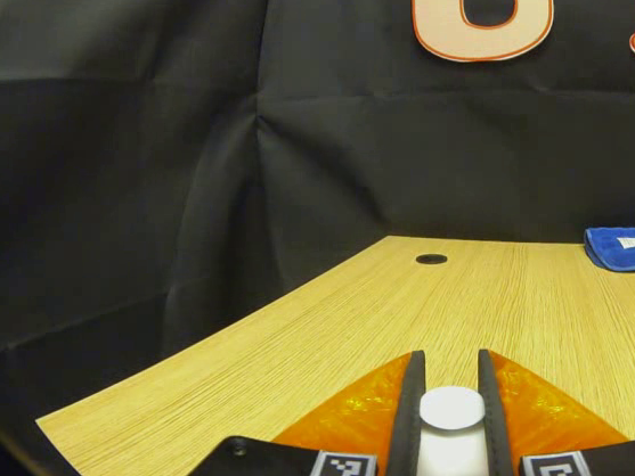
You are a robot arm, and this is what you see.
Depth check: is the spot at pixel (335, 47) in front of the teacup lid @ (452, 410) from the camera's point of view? no
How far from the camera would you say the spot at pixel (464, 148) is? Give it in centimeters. about 57.7 cm
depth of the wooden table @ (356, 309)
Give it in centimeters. about 41.0 cm
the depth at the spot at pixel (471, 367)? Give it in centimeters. about 27.2 cm
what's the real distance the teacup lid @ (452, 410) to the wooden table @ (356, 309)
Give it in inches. about 12.2 in
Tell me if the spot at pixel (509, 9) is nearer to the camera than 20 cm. no
